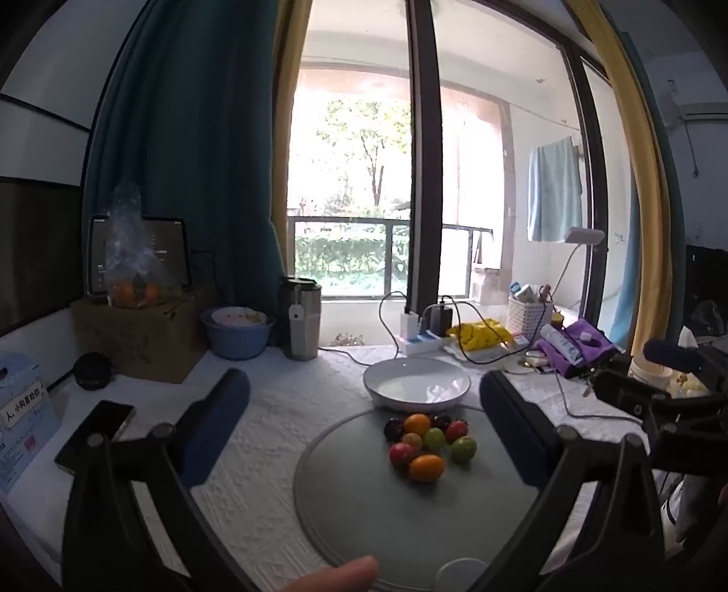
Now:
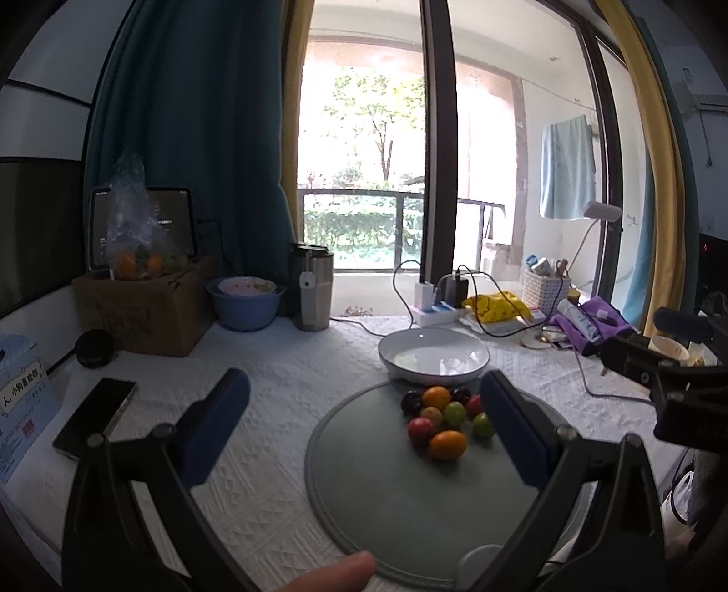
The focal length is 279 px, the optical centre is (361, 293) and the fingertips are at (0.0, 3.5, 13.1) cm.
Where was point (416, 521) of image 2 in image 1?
[397, 537]
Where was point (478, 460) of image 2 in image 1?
[456, 482]
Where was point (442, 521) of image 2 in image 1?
[421, 536]
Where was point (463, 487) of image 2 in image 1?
[442, 506]
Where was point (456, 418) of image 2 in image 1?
[435, 443]
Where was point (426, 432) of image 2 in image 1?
[405, 457]
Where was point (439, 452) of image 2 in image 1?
[418, 474]
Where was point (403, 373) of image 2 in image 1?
[387, 401]
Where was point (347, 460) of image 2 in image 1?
[333, 481]
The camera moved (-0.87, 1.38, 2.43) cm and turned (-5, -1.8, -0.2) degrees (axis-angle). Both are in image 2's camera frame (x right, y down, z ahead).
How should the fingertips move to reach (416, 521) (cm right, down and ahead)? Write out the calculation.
In image 1: (397, 537)
Lens distortion: too large to triangulate
Depth ≈ 16.8 cm
Right of the camera ≈ 4.5 cm
Down from the camera ≈ 18.6 cm
Offset = (right, down, depth) - fingertips = (4.5, 18.6, 16.8) - (0.0, 3.5, 13.1) = (4.5, 15.1, 3.7) cm
Would closing now pinch that exact spot? no
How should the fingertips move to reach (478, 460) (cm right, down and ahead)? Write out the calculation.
In image 1: (456, 482)
Lens distortion: too large to triangulate
Depth ≈ 22.8 cm
Right of the camera ≈ 11.8 cm
Down from the camera ≈ 16.9 cm
Offset = (right, down, depth) - fingertips = (11.8, 16.9, 22.8) - (0.0, 3.5, 13.1) = (11.8, 13.4, 9.7) cm
Would closing now pinch that exact spot? no
